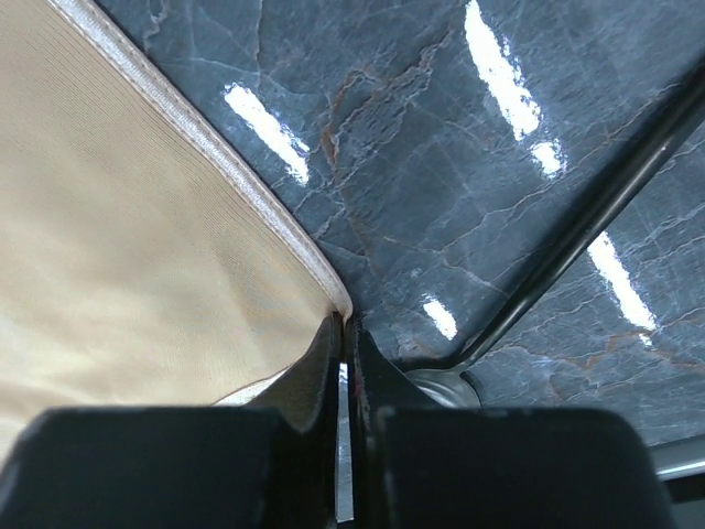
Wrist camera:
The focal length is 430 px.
- Estimate, in the real 3D scene, the distance from the surface at (394, 234) to the surface at (343, 97). I need it in cm. Number only.
= 4.2
- Quick one: the surface at (307, 41) nearer the lens than the surface at (217, 305)? Answer yes or no.
= Yes
- depth check: the surface at (579, 406) beyond the napkin at (122, 254)? Answer yes or no. Answer "NOT_FOUND" if you can't see it.
= Yes
